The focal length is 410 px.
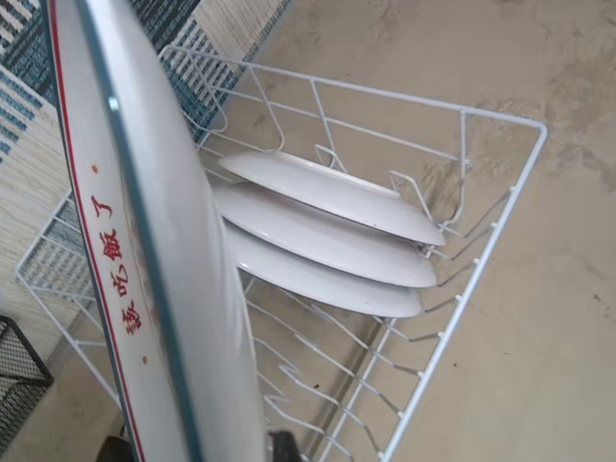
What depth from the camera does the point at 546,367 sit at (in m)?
0.341

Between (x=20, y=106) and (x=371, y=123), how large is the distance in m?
0.404

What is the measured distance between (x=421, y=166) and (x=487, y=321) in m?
0.161

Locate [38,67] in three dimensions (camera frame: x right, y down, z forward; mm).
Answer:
(-306, -174, 428)

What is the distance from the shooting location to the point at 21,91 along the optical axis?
1.383 feet

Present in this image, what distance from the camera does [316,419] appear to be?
0.383 m

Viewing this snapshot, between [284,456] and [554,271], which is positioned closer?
[284,456]

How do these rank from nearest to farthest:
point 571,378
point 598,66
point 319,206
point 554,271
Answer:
point 319,206 → point 571,378 → point 554,271 → point 598,66

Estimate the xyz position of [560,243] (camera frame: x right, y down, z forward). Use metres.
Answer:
(0.211, 0.009, 0.374)

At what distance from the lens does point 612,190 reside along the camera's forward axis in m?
0.376

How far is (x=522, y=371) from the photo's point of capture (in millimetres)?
345

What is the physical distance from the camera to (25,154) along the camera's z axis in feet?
1.466

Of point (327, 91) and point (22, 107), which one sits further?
point (327, 91)

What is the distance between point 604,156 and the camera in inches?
15.35

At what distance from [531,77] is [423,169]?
5.40 inches

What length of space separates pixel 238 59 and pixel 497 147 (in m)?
0.409

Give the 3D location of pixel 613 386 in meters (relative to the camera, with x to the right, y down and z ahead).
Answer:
(0.216, 0.104, 0.323)

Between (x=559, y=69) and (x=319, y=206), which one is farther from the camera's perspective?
(x=559, y=69)

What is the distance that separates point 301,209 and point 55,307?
1.475 feet

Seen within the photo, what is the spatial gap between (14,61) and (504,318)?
541 mm

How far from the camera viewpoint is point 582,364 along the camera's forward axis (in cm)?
33.5

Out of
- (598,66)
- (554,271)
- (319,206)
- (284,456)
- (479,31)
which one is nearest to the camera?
(284,456)

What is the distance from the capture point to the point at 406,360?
378mm
